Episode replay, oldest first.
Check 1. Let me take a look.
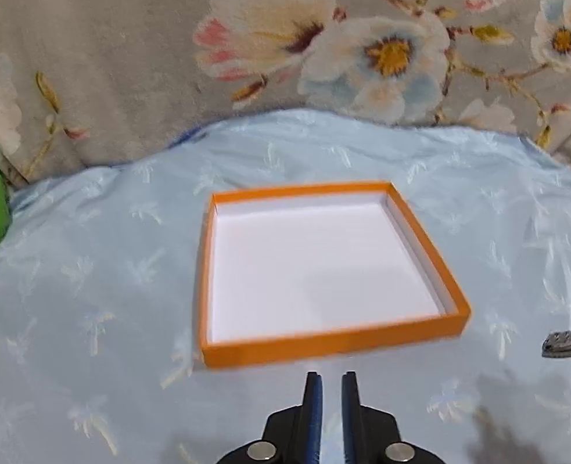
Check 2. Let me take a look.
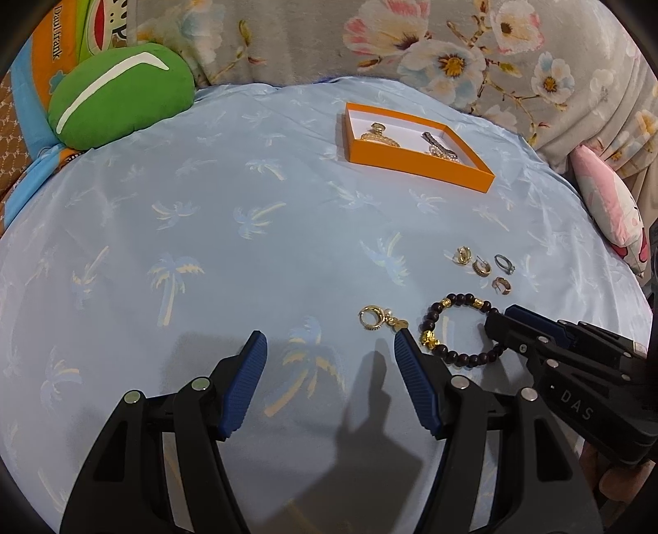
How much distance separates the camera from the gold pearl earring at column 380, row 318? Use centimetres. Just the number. 14.6
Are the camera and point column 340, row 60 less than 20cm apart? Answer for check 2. Nope.
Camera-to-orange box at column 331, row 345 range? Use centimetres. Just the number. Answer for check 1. 24.1
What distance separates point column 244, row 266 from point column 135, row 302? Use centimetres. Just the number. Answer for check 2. 8.0
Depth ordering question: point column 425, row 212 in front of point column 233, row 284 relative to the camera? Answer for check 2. Nope.
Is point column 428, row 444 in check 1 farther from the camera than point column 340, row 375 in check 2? Yep.
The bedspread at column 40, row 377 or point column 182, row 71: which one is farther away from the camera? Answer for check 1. point column 182, row 71
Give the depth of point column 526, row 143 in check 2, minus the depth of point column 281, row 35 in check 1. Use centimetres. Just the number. 9.0
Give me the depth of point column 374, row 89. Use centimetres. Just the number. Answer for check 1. 48.0
